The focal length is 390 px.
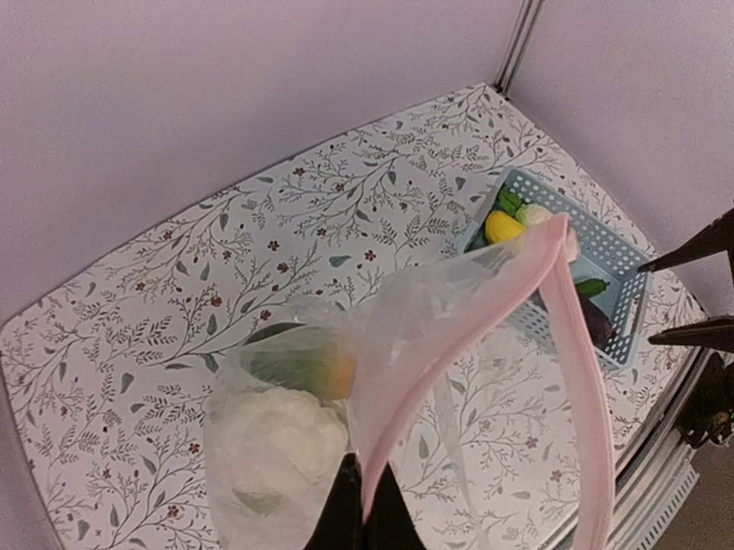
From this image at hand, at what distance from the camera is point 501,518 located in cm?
41.0

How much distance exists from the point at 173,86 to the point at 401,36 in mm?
369

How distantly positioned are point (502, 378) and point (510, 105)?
59.1cm

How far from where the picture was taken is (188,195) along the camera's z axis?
1.860ft

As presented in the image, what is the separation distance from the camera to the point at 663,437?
461 mm

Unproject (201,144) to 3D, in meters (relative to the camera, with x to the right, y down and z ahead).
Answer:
(-0.232, -0.178, 0.508)

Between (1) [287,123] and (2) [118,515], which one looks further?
(1) [287,123]

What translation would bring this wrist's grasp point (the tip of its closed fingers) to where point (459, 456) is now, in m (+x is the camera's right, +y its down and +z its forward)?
(0.121, 0.185, 0.355)

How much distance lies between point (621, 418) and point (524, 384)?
0.181m

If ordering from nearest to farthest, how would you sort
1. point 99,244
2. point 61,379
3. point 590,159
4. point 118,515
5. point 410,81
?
point 118,515
point 61,379
point 99,244
point 410,81
point 590,159

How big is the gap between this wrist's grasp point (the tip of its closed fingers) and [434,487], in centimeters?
40.8

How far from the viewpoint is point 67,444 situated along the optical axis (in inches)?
15.67

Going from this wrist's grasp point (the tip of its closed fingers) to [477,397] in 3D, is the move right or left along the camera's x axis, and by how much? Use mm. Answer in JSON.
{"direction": "right", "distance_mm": 151}

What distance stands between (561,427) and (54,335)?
75.9 cm

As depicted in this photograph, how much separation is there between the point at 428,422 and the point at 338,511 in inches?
17.11

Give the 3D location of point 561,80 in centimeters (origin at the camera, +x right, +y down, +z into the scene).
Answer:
(42.4, -40.4, 69.9)

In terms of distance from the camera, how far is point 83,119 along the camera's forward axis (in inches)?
13.98

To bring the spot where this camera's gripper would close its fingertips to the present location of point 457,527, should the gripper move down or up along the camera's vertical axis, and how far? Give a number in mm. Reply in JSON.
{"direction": "down", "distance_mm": 268}

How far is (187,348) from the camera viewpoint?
48.2cm

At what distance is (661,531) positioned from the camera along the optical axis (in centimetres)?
38.8

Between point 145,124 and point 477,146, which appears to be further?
point 477,146

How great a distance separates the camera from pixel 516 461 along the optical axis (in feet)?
1.462

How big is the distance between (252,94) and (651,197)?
2.511ft

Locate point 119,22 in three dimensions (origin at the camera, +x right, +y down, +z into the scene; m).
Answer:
(-0.255, -0.259, 0.298)

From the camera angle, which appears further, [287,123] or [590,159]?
[590,159]

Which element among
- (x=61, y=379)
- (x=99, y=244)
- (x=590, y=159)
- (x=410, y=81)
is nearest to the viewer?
(x=61, y=379)

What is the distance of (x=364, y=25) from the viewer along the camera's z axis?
503 millimetres
